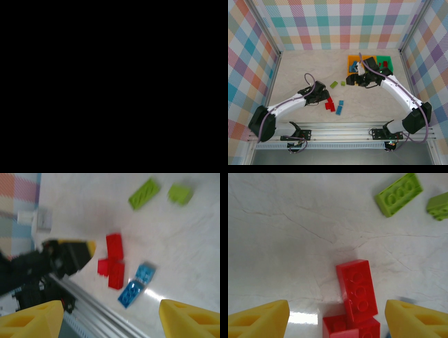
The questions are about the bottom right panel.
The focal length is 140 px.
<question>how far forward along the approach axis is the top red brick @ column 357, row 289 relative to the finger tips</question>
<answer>Looks like 4.6 centimetres.</answer>
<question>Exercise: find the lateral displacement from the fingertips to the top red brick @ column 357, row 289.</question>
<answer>Estimate: 2.2 centimetres right.</answer>
